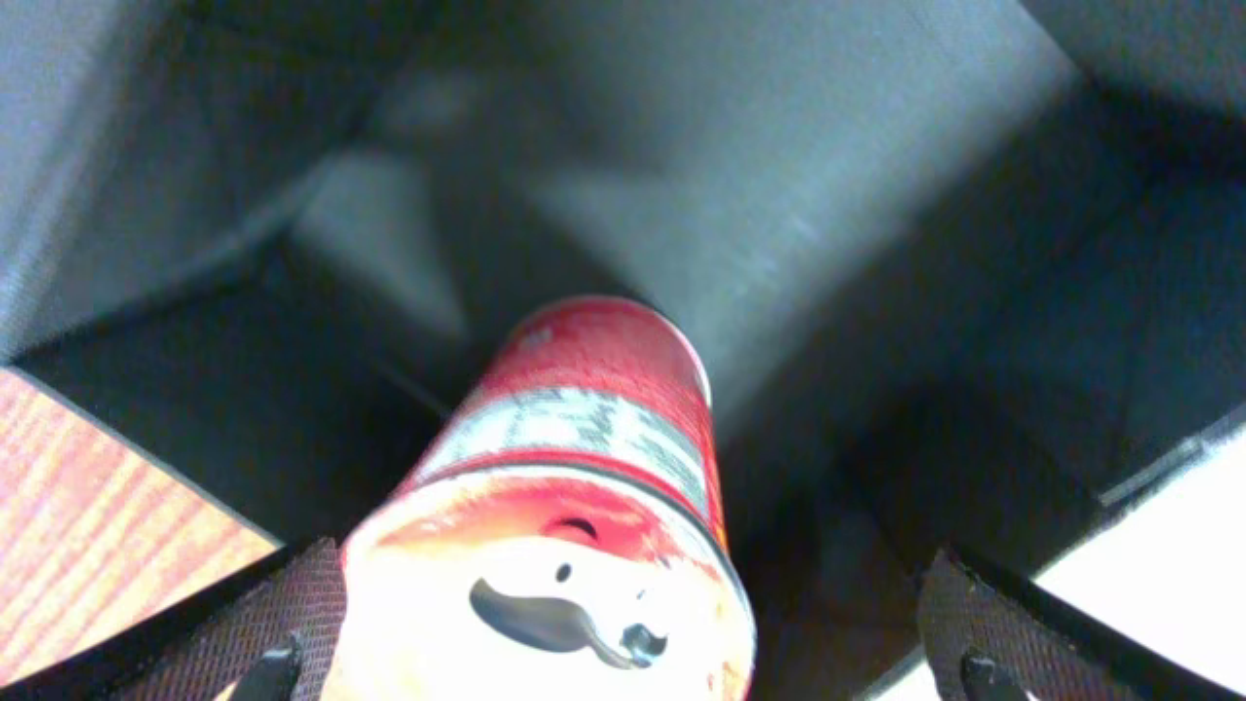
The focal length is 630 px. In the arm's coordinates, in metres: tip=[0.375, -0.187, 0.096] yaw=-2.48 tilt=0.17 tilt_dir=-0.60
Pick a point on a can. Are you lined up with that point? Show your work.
Can: pixel (542, 583)
Spot straight below the gripper: (621, 574)
Error right in the picture ≈ -0.011 m
Error up in the picture ≈ 0.000 m
Picture right, in the arm's axes = (cos(yaw), sin(yaw)) = (cos(-2.48), sin(-2.48)) = (-0.789, -0.614)
Picture up, in the arm's axes = (-sin(yaw), cos(yaw)) = (0.614, -0.789)
Move = error right × picture right + error up × picture up = -0.011 × (-0.789, -0.614) + 0.000 × (0.614, -0.789) = (0.009, 0.007) m
New position = tip + move = (0.375, -0.187) + (0.009, 0.007) = (0.384, -0.180) m
Distance to move = √(0.009² + 0.007²) = 0.011 m
Lined up (within 0.02 m)? 0.011 < 0.02, so yes
